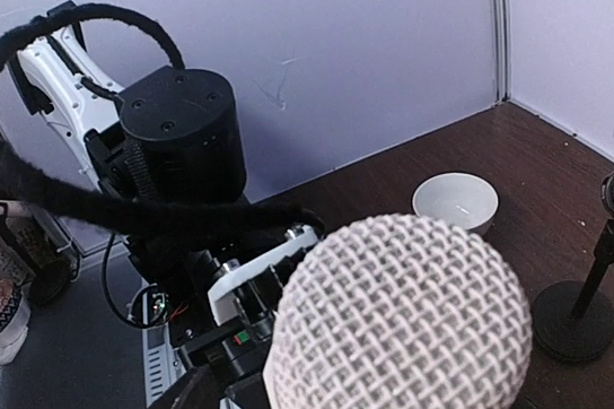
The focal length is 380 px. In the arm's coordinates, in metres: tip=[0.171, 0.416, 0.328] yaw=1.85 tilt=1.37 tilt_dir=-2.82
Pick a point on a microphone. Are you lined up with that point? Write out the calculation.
Microphone: pixel (402, 340)
Where the gripper would land if lowered vertically: (338, 388)
Error right in the picture: about 0.018 m
Error up in the picture: about -0.008 m (measured in the arm's xy plane; from this camera angle, the point appears above the landing spot)
Picture right, in the arm's axes = (cos(yaw), sin(yaw)) = (cos(1.85), sin(1.85)) = (-0.276, 0.961)
Picture up, in the arm's axes = (-sin(yaw), cos(yaw)) = (-0.961, -0.276)
Move = error right * picture right + error up * picture up = 0.018 * (-0.276, 0.961) + (-0.008) * (-0.961, -0.276) = (0.003, 0.020) m
New position = tip + move = (0.171, 0.416) + (0.003, 0.020) = (0.174, 0.436) m
Distance to move = sqrt(0.003^2 + 0.020^2) = 0.02022 m
Lined up (within 0.02 m)? 0.02022 >= 0.02, so no
